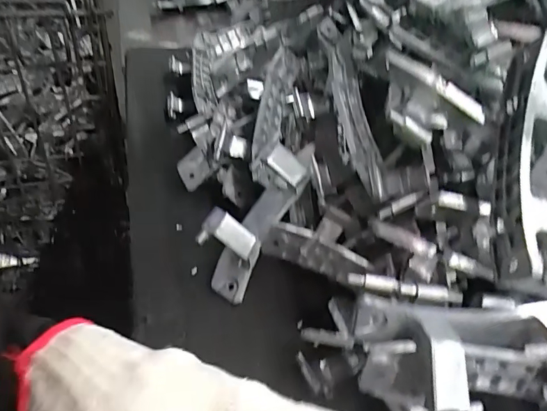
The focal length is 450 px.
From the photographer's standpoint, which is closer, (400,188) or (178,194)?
(400,188)

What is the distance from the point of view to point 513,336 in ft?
0.871

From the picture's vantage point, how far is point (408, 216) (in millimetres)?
336

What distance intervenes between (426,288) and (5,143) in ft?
2.124

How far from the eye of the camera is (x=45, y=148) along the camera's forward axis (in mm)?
690

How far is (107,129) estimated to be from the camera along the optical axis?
0.734 meters

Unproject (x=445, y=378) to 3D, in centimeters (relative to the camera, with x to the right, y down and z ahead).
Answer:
(8.9, 9.0, 23.9)

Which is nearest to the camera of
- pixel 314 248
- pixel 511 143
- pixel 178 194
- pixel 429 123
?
pixel 511 143

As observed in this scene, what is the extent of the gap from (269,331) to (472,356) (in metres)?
0.160

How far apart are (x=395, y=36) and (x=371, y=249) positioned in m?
0.182

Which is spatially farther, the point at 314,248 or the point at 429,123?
the point at 314,248

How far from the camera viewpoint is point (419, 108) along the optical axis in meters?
0.318

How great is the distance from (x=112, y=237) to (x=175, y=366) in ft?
2.247

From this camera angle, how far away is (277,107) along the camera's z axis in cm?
43.4

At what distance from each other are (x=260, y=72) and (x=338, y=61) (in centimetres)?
7.9

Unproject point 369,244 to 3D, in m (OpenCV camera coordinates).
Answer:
(0.080, 0.032, 0.382)

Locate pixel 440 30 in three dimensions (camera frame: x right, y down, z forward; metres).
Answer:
(0.135, -0.142, 0.380)

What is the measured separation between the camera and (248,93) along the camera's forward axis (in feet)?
1.554

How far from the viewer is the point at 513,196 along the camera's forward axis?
0.266 metres

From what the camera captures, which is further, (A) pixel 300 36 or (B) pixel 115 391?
(A) pixel 300 36

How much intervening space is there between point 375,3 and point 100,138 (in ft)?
1.578

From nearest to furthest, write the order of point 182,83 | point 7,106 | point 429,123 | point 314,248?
point 429,123 → point 314,248 → point 182,83 → point 7,106

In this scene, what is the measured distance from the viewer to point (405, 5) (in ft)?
1.248
